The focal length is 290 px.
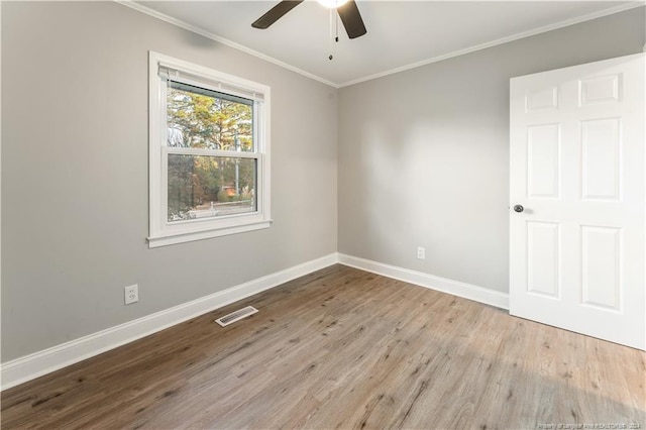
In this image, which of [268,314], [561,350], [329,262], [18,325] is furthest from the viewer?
[329,262]

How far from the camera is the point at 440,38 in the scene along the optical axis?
8.71 ft

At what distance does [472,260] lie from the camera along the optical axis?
297 centimetres

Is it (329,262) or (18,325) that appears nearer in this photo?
(18,325)

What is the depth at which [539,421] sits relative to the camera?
149cm

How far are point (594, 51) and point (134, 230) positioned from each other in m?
3.77

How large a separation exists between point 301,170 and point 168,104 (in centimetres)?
156

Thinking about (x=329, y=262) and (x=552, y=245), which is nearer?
(x=552, y=245)

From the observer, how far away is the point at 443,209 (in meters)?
3.14

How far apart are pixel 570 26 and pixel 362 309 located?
290 centimetres

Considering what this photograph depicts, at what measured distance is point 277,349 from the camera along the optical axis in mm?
2117

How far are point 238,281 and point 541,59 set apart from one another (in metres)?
3.37

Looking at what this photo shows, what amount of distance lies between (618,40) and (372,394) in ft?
9.98

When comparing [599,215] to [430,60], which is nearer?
[599,215]

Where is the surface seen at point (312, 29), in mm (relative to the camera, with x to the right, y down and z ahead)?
(-90, -1575, 2506)

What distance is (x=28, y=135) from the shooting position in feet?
5.76

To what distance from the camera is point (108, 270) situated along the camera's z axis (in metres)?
2.11

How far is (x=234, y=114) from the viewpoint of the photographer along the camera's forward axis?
2.92m

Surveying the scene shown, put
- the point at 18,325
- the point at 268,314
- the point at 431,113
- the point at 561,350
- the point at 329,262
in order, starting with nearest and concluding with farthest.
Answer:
the point at 18,325 → the point at 561,350 → the point at 268,314 → the point at 431,113 → the point at 329,262

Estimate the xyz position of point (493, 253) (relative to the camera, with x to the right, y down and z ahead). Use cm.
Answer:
(164, 37, 284)

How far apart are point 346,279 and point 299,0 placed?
2747 mm

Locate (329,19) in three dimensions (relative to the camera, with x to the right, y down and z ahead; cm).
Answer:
(5, -155, 234)

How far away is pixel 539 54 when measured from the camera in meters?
2.49
